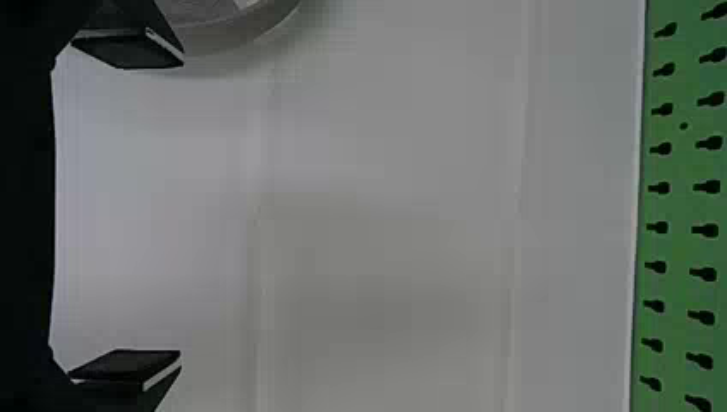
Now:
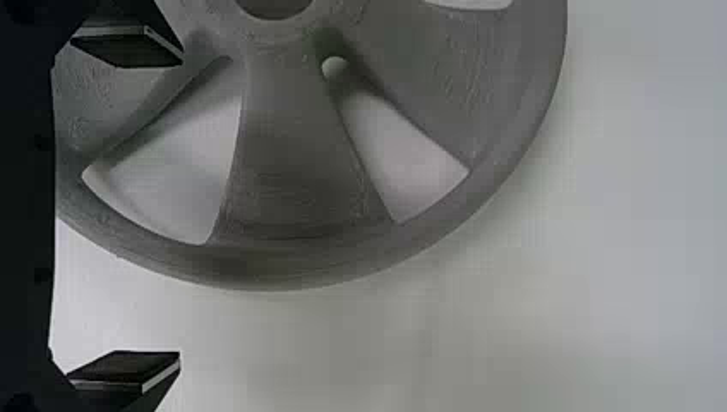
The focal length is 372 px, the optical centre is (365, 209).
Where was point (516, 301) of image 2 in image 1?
[330, 74]
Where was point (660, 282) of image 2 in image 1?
[410, 63]
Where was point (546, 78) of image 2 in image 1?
out of view
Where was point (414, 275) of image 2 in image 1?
[264, 59]
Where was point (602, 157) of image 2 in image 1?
out of view
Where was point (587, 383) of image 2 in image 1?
[373, 120]
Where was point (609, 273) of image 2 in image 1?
[382, 58]
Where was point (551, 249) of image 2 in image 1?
[348, 43]
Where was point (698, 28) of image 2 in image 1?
out of view
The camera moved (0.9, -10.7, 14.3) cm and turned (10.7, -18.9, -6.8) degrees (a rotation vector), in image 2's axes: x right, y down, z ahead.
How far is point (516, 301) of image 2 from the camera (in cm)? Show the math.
Match in image 1: (330, 74)
Lens distortion: small
With the camera's turn undone = (330, 74) rotated by (-10.7, 18.9, 6.8) degrees = (465, 150)
Parallax in y = 150 - 301 = -151 px
Pixels from centre = 150 - 209 = -59 px
Depth = (focal length * move down - pixels from centre * move ahead) / parallax = (372 * (-10.7) - (-59) * 14.3) / (-151) = (-3980.4 - (-843.7)) / (-151) = -3136.7 / (-151) = 20.8 cm
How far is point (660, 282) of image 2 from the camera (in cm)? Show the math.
Match in image 1: (410, 63)
Lens distortion: small
With the camera's turn undone = (410, 63) rotated by (-10.7, 18.9, 6.8) degrees = (553, 142)
Parallax in y = 142 - 282 = -140 px
Pixels from centre = 142 - 209 = -67 px
Depth = (focal length * move down - pixels from centre * move ahead) / parallax = (372 * (-10.7) - (-67) * 14.3) / (-140) = (-3980.4 - (-958.1)) / (-140) = -3022.3 / (-140) = 21.6 cm
